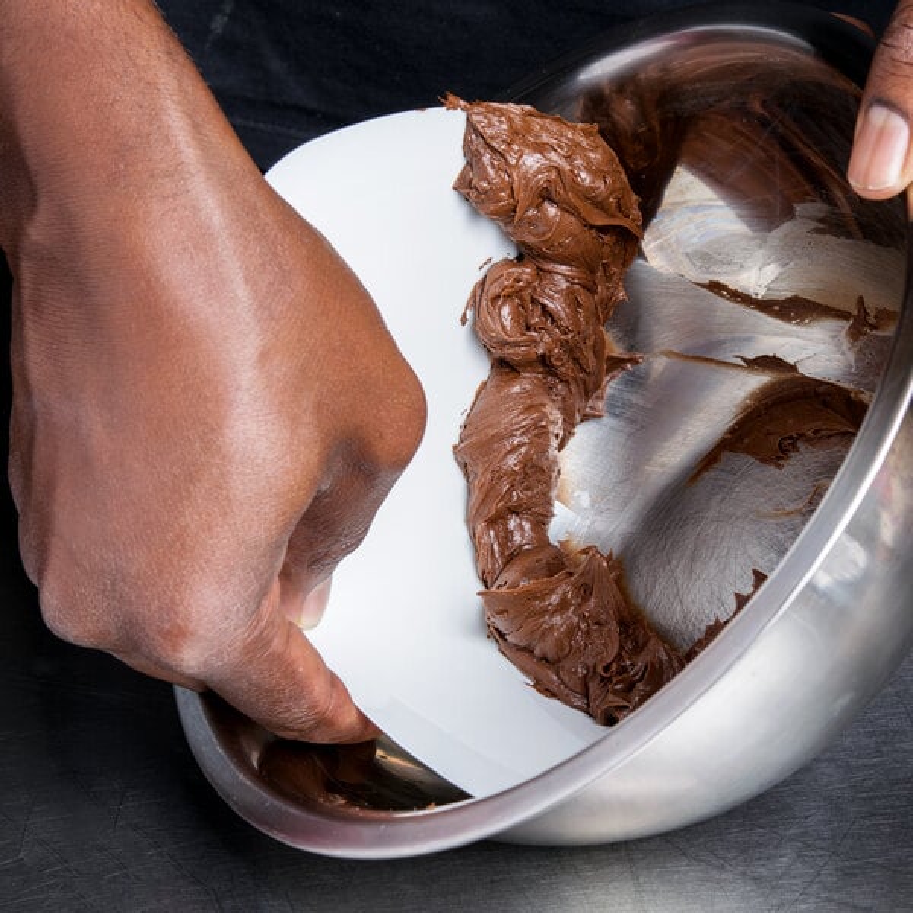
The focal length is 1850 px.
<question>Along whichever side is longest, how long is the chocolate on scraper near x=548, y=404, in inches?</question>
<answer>5.3in.</answer>
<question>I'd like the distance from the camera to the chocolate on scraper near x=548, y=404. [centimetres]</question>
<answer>42.8cm.</answer>
